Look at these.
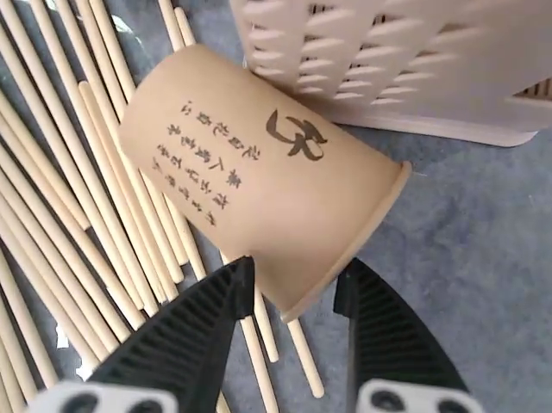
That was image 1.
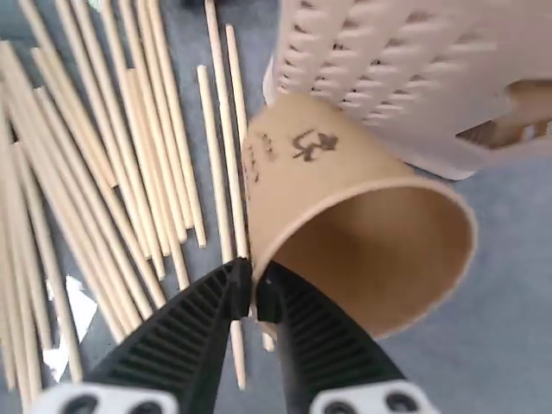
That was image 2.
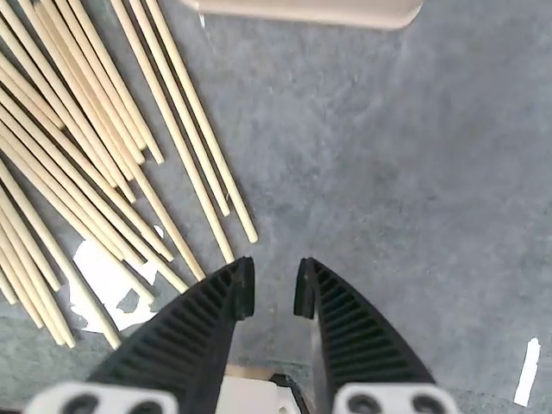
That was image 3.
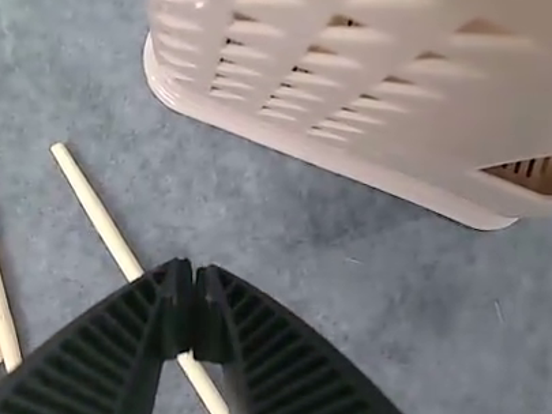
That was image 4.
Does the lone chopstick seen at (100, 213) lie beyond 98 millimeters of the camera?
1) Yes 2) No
1

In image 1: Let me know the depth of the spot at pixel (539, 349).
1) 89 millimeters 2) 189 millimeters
2

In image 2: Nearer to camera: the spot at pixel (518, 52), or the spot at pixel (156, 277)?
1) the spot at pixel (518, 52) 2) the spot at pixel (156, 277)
1

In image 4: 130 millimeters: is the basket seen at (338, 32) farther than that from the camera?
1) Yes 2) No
2

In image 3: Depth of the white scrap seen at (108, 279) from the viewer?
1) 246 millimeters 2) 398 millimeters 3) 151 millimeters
1

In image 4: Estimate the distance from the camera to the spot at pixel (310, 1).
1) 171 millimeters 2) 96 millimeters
2

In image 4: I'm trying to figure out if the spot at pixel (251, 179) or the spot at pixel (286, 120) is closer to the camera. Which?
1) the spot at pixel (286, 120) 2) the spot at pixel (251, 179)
1

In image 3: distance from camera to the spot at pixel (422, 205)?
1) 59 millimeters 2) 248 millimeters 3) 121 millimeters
2

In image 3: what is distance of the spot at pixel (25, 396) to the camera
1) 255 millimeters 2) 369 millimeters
1

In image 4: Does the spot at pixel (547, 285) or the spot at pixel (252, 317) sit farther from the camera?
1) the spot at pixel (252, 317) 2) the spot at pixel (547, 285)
2

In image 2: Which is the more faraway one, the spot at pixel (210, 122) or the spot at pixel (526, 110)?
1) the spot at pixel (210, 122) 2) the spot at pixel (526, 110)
1

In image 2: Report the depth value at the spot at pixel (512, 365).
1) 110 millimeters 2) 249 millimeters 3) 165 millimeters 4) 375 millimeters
2

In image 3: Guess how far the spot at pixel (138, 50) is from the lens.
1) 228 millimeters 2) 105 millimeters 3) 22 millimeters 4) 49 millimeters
1

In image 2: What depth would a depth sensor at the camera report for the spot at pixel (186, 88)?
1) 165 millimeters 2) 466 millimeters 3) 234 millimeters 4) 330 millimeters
3

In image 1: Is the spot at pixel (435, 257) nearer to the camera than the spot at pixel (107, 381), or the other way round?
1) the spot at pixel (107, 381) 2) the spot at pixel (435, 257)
1

